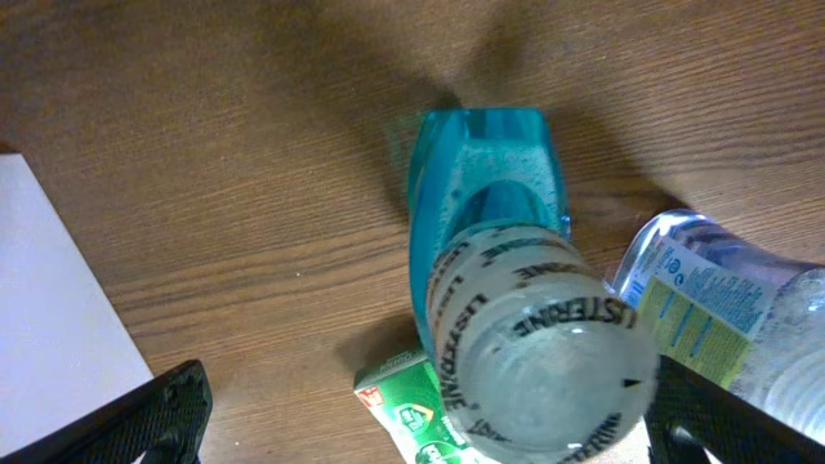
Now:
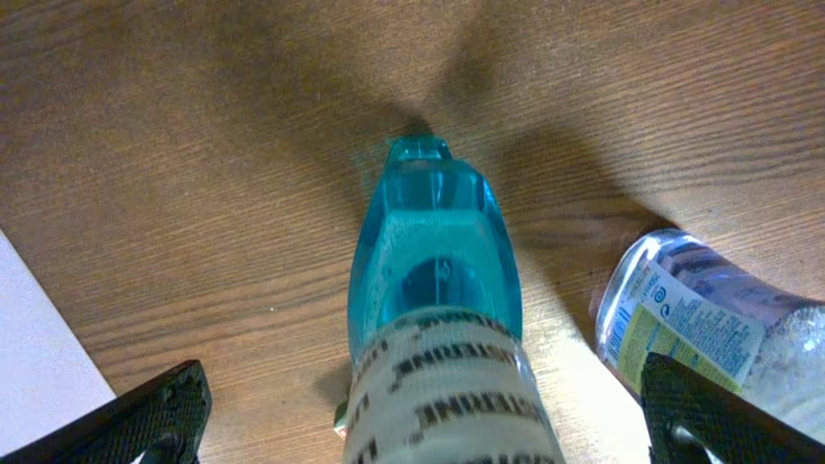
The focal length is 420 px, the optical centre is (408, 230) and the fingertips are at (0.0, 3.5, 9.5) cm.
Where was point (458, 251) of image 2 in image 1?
[521, 177]
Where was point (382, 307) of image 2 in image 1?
[449, 226]
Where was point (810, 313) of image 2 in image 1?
[819, 273]
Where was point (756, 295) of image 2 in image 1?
[767, 260]
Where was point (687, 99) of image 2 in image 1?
[705, 85]
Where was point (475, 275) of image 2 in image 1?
[534, 200]
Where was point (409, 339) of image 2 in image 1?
[489, 237]
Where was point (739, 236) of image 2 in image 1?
[748, 219]
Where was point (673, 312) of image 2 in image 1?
[687, 281]
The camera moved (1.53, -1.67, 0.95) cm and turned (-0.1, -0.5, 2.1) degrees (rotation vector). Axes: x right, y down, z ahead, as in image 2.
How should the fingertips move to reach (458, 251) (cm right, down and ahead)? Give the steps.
Match in image 1: (521, 177)
Lens distortion: small
Corrected for the turn = (521, 177) rotated by (0.1, 0.5, -2.1) degrees = (523, 172)
Shift in y = 172 − 251 = -79 px
Pixels from centre = 172 − 230 = -58 px
Depth = (focal length × move down − pixels from centre × move ahead) / shift = (420 × (-1.67) − (-58) × 0.95) / (-79) = (-701.4 − (-55.1)) / (-79) = -646.3 / (-79) = 8.2 cm
Right of the camera = (x − centre x) × depth / focal length = (458 − 408) × 8.2 / 420 = 1.0 cm
Down from the camera = (y − centre y) × depth / focal length = (251 − 230) × 8.2 / 420 = 0.4 cm
Offset = (right, down, depth) − fingertips = (1.0, 0.4, 8.2) − (0.0, 3.5, 9.5) = (1.0, -3.1, -1.3) cm
If I closed now, would that point be between the fingertips? no
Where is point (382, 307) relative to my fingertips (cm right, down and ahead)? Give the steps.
Match in image 1: (449, 226)
Lens distortion: small
Corrected for the turn = (449, 226) rotated by (0.1, 0.5, -2.1) degrees = (453, 224)
Shift in y = 224 − 307 = -83 px
Pixels from centre = 224 − 230 = -6 px
Depth = (focal length × move down − pixels from centre × move ahead) / shift = (420 × (-1.67) − (-6) × 0.95) / (-83) = (-701.4 − (-5.7)) / (-83) = -695.7 / (-83) = 8.4 cm
Right of the camera = (x − centre x) × depth / focal length = (382 − 408) × 8.4 / 420 = -0.5 cm
Down from the camera = (y − centre y) × depth / focal length = (307 − 230) × 8.4 / 420 = 1.5 cm
Offset = (right, down, depth) − fingertips = (-0.5, 1.5, 8.4) − (0.0, 3.5, 9.5) = (-0.5, -2.0, -1.1) cm
If I closed now, would that point be between the fingertips? no
